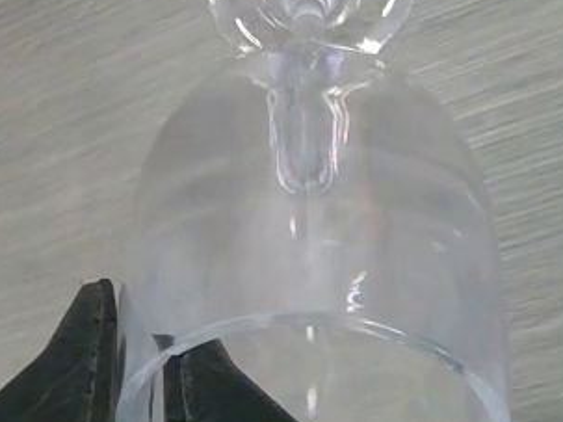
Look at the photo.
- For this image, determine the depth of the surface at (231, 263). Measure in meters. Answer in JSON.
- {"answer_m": 0.128}
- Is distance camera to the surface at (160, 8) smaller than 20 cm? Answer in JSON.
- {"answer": false}
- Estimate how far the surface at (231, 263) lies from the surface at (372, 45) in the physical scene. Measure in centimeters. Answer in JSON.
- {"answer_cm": 19.0}
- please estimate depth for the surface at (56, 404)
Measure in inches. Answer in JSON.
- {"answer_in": 3.4}
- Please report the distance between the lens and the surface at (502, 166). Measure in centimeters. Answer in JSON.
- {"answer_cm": 32.0}
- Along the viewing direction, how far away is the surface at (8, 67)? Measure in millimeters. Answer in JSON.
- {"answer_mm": 315}
